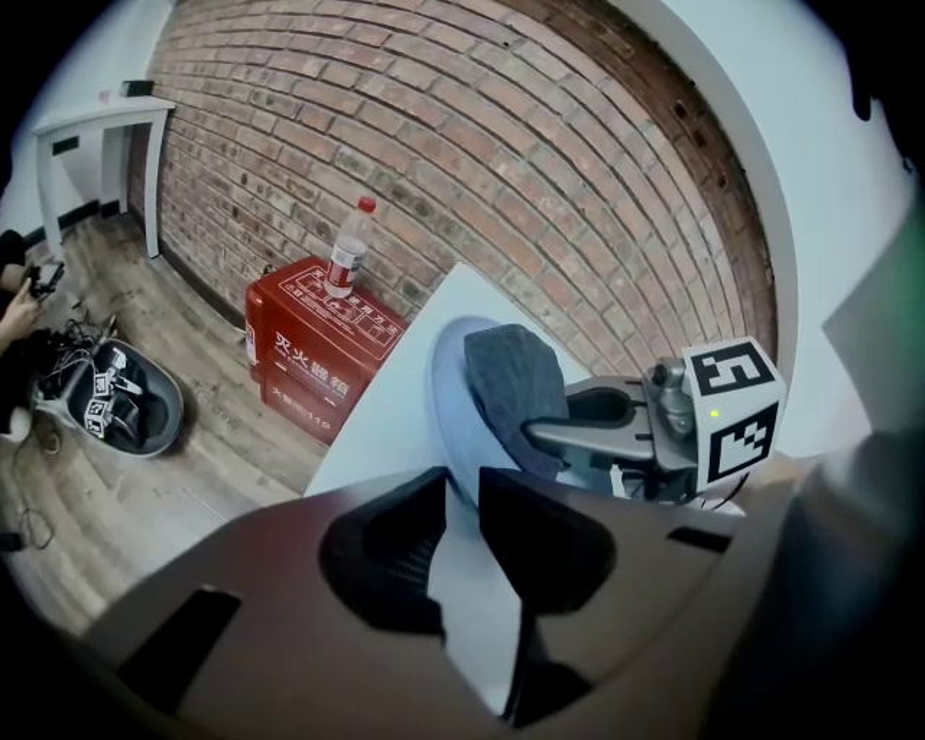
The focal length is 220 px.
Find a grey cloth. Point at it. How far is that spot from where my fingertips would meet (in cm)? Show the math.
Where the fingertips would meet: at (477, 465), depth ≈ 11.0 cm
Grey cloth: at (515, 379), depth ≈ 17.3 cm
Forward = object depth - fingertip depth = 17.3 - 11.0 = 6.3 cm
Right of the fingertips ≈ 3.5 cm
Down from the fingertips ≈ -4.2 cm
Distance = √(forward² + right² + down²) = √(6.3² + 3.5² + (-4.2)²) = 8.3 cm
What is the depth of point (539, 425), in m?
0.167
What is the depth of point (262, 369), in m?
0.512
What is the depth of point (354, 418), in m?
0.122
